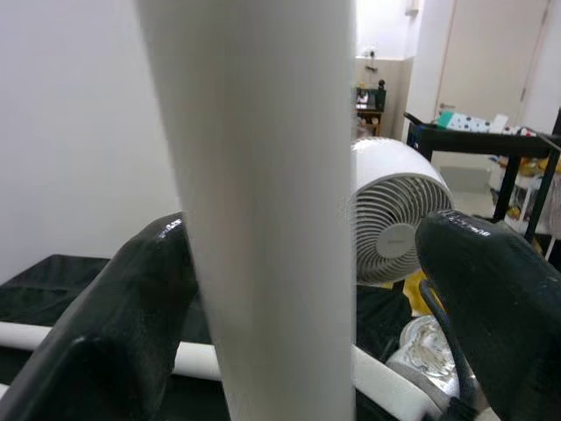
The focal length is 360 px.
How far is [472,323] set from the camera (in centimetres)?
7.3

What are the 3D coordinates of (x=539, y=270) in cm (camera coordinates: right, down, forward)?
(4.6, 1.1, 6.3)

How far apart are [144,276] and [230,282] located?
0.02 meters

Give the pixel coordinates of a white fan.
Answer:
(394, 215)

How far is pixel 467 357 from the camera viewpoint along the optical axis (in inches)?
3.05

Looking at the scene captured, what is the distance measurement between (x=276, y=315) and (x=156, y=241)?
0.094 ft

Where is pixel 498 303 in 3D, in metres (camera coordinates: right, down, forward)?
(0.040, 0.017, 0.066)

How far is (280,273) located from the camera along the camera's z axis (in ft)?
0.22

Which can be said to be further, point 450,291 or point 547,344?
point 450,291

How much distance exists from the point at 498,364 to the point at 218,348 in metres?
0.06

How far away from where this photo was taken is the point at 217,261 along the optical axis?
68 mm

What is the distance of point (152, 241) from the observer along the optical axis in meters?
0.07

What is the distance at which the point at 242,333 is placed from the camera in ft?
0.24

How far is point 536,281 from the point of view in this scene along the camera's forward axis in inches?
2.42

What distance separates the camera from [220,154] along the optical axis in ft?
0.20
